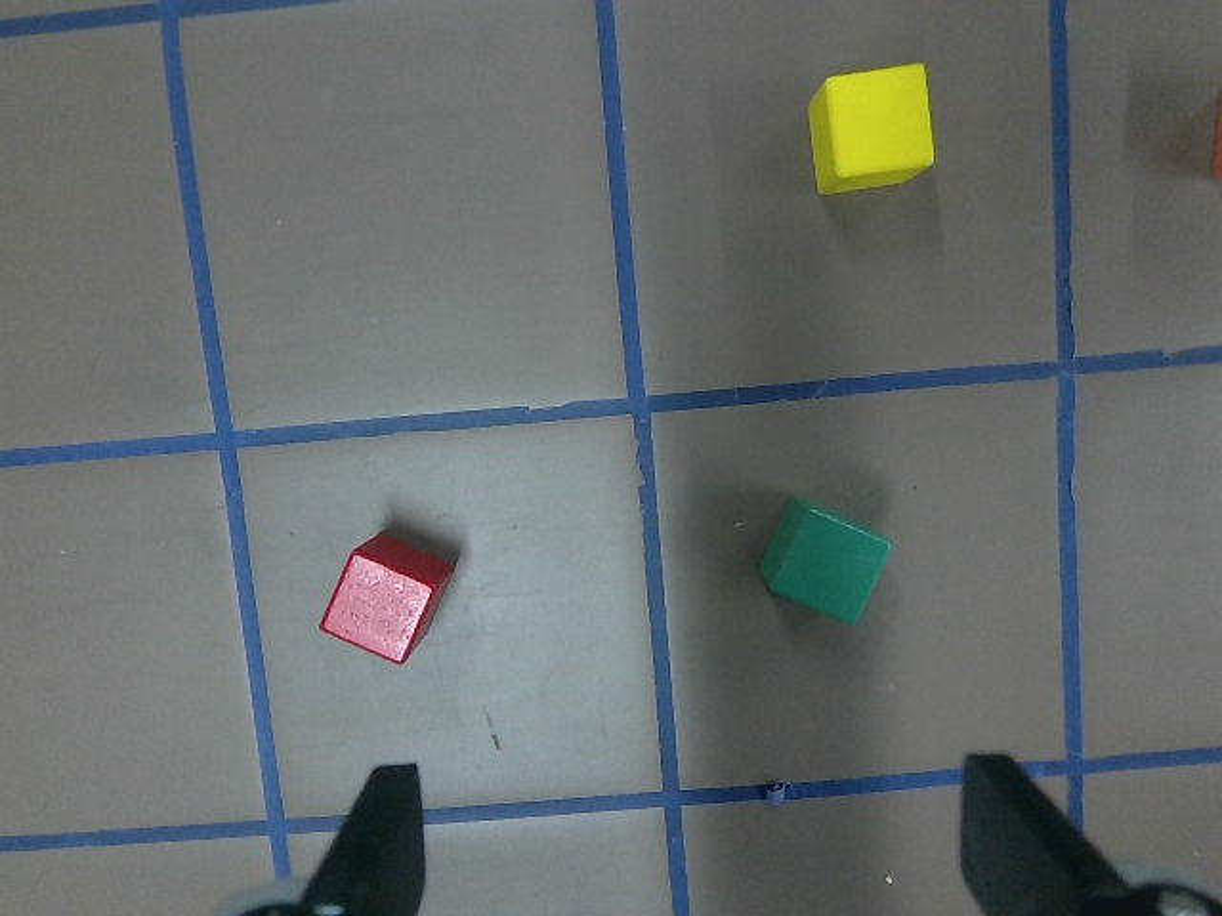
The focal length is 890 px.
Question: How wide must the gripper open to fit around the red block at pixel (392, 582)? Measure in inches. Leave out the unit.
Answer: 2.1

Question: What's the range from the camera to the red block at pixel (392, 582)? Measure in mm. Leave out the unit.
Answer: 466

